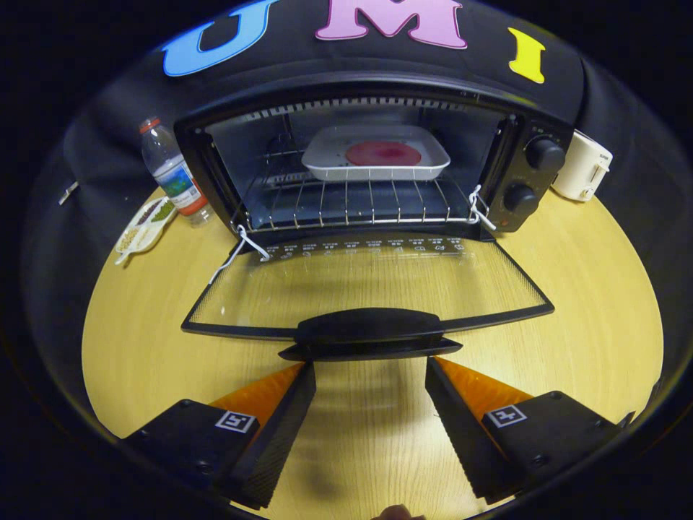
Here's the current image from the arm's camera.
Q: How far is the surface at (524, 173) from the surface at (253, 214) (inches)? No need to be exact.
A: 11 in
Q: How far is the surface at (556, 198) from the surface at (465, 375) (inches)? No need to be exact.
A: 18 in
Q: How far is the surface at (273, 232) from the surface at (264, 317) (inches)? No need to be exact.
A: 4 in
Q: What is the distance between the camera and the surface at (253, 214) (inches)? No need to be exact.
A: 10 in
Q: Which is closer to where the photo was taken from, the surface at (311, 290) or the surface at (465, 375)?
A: The surface at (465, 375)
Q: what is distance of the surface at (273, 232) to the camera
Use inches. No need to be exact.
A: 10 in
